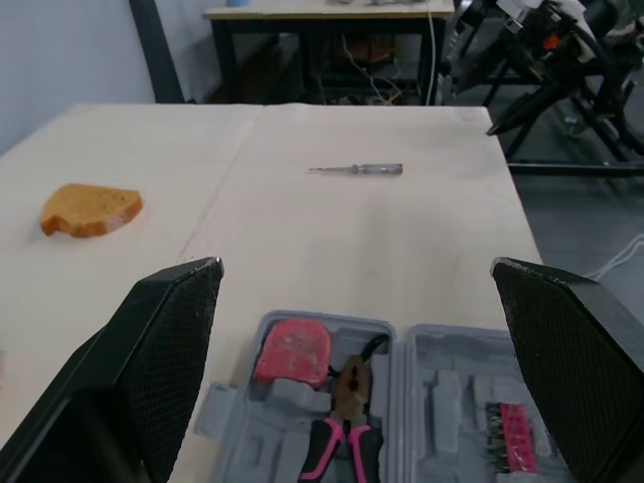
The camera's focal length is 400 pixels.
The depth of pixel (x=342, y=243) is 44.6 centimetres.
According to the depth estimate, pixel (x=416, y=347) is 32.9 centimetres from the camera.
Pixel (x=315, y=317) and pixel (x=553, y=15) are 36.8 centimetres apart.
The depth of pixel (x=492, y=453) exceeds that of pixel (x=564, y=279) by 18.9 centimetres.
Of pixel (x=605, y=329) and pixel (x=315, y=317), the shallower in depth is pixel (x=605, y=329).
